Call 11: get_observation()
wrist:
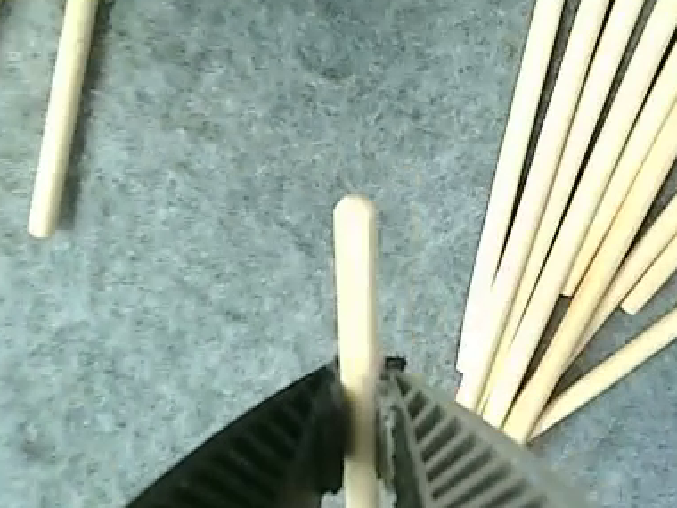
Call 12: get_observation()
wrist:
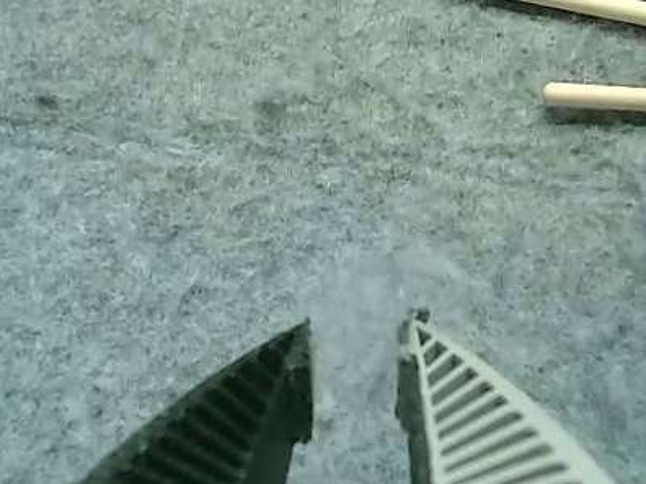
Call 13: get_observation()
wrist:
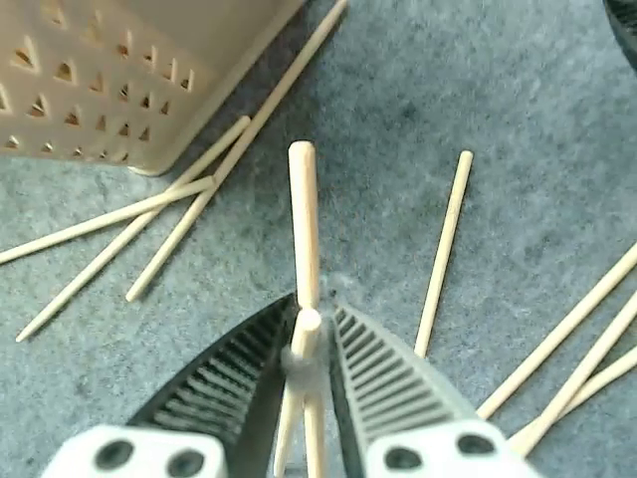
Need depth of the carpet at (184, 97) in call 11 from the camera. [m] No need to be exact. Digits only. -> 0.17
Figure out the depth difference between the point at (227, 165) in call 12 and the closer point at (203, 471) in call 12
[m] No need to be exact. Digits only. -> 0.09
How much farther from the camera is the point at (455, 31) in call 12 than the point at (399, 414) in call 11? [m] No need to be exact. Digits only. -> 0.07
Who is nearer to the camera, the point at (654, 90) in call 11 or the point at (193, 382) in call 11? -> point at (654, 90) in call 11
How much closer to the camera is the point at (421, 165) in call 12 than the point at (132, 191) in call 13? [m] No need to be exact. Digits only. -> 0.07
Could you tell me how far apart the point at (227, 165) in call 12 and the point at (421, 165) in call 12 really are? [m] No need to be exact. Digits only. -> 0.05
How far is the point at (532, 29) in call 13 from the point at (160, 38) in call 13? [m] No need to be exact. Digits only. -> 0.16
